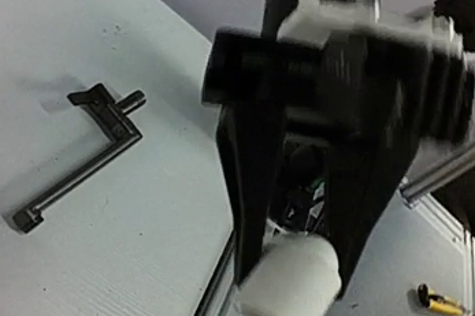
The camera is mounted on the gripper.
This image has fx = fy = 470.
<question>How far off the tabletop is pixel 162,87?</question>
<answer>0.0 inches</answer>
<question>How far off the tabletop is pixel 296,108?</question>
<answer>13.0 inches</answer>
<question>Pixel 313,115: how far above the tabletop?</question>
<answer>13.1 inches</answer>
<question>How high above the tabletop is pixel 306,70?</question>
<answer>13.5 inches</answer>
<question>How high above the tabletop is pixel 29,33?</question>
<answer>0.0 inches</answer>
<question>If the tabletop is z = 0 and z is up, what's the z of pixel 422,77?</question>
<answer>14.6 inches</answer>
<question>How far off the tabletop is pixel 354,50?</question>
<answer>14.2 inches</answer>
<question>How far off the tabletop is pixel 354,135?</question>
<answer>13.3 inches</answer>
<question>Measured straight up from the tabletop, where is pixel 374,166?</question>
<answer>13.3 inches</answer>
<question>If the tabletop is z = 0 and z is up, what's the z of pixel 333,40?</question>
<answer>14.0 inches</answer>
